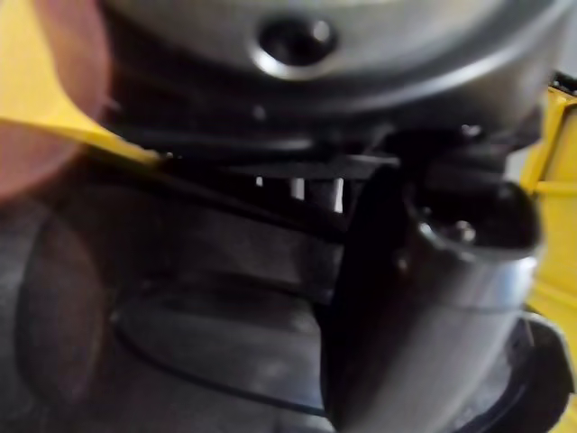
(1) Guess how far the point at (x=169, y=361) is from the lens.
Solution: Approximately 4.0in
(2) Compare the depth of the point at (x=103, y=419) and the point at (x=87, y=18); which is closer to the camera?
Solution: The point at (x=87, y=18)
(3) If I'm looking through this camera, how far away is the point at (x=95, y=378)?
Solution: Approximately 4.0in
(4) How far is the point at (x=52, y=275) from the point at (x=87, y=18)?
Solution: Approximately 3.7in
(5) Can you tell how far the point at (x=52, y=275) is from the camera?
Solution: Approximately 3.8in
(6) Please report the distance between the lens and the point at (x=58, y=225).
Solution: Approximately 3.7in
